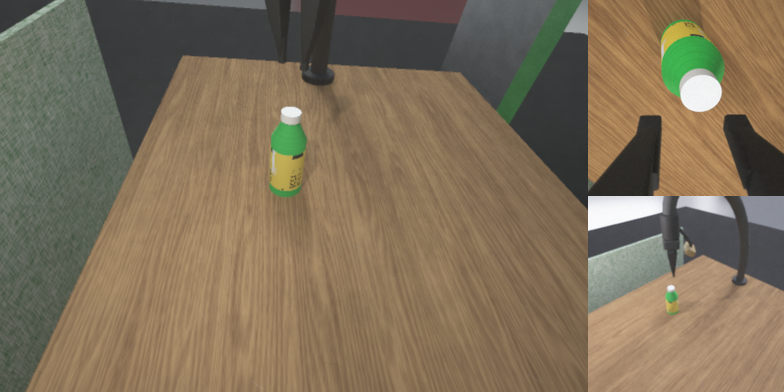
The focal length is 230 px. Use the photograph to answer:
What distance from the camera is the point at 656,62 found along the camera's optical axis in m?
0.310

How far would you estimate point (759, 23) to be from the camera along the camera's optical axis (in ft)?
0.985

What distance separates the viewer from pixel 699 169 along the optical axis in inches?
16.12

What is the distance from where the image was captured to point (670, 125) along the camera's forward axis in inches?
14.18

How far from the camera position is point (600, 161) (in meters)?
0.380

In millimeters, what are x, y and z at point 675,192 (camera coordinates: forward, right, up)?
(431, -20, -176)

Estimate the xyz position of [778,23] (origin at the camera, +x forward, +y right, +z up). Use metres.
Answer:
(0.303, 0.117, 0.095)

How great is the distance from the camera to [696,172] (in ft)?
1.350

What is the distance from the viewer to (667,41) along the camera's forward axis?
0.231 metres

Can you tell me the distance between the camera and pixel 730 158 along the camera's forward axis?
1.323 feet

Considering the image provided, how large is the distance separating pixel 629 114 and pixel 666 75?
16.4cm

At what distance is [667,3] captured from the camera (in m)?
0.277

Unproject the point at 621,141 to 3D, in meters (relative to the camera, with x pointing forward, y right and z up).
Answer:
(0.365, -0.104, -0.070)

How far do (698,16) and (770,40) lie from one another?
101 mm
